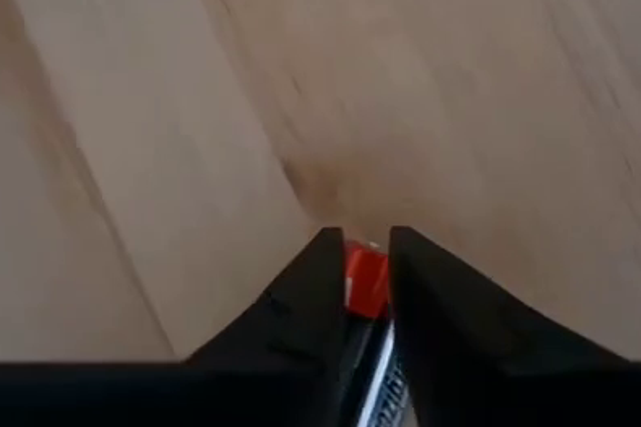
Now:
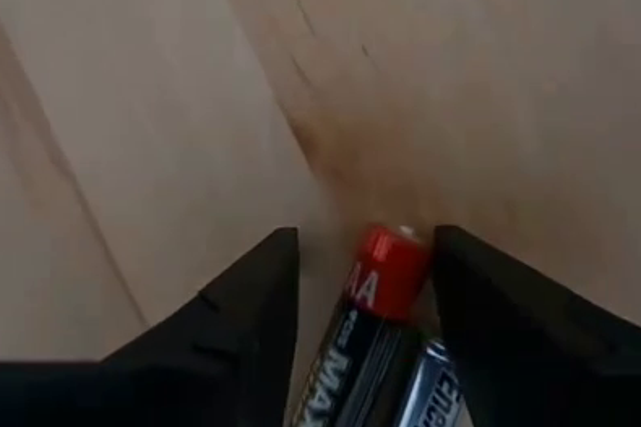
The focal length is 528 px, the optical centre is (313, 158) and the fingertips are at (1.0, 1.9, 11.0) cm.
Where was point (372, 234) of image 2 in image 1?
[348, 249]
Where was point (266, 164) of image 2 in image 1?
[263, 197]
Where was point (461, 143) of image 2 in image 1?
[420, 178]
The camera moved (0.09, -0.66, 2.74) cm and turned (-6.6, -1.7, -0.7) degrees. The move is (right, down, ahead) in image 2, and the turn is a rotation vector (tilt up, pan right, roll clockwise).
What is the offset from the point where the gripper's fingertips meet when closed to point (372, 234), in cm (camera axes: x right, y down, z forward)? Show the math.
Same point in image 1: (348, 249)
Lens distortion: small
Corrected for the turn = (348, 249) rotated by (6.6, 1.7, 0.7) degrees = (362, 188)
Parallax in y = 188 − 234 = -46 px
Pixels from centre = 188 − 158 = 30 px
Depth = (focal length × move down − pixels from centre × move ahead) ÷ parallax = (528 × (-0.66) − 30 × 2.74) ÷ (-46) = (-348.48 − 82.2) ÷ (-46) = -430.68 ÷ (-46) = 9.4 cm
Right of the camera = (x − centre x) × depth ÷ focal length = (372 − 313) × 9.4 ÷ 528 = 1.1 cm
Down from the camera = (y − centre y) × depth ÷ focal length = (234 − 158) × 9.4 ÷ 528 = 1.4 cm
From the fingertips = (right, down, depth) − fingertips = (1.1, 1.4, 9.4) − (1.0, 1.9, 11.0) = (0.1, -0.5, -1.6) cm
Would closing now pinch that exact spot? maybe
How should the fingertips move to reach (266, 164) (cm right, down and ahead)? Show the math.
Same point in image 1: (263, 197)
Lens distortion: small
Corrected for the turn = (263, 197) rotated by (6.6, 1.7, 0.7) degrees = (279, 136)
Parallax in y = 136 − 164 = -28 px
Pixels from centre = 136 − 158 = -22 px
Depth = (focal length × move down − pixels from centre × move ahead) ÷ parallax = (528 × (-0.66) − (-22) × 2.74) ÷ (-28) = (-348.48 − (-60.28)) ÷ (-28) = -288.2 ÷ (-28) = 10.3 cm
Right of the camera = (x − centre x) × depth ÷ focal length = (266 − 313) × 10.3 ÷ 528 = -0.9 cm
Down from the camera = (y − centre y) × depth ÷ focal length = (164 − 158) × 10.3 ÷ 528 = 0.1 cm
From the fingertips = (right, down, depth) − fingertips = (-0.9, 0.1, 10.3) − (1.0, 1.9, 11.0) = (-1.9, -1.8, -0.7) cm
Would closing now pinch that exact spot? no
